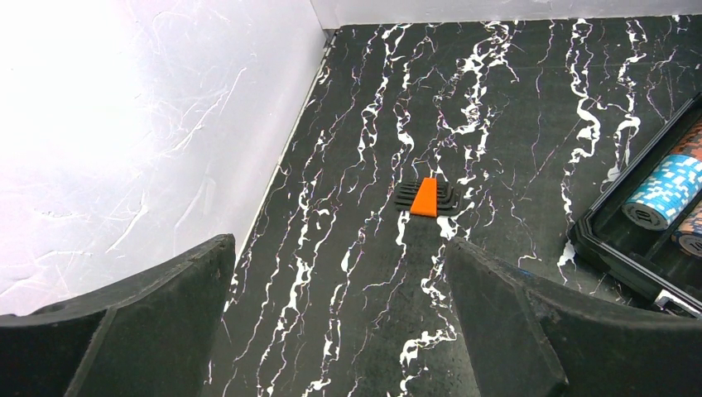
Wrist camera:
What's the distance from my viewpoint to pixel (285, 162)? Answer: 53.8 cm
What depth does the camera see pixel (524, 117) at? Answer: 45.7 cm
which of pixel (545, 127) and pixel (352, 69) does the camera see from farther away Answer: pixel (352, 69)
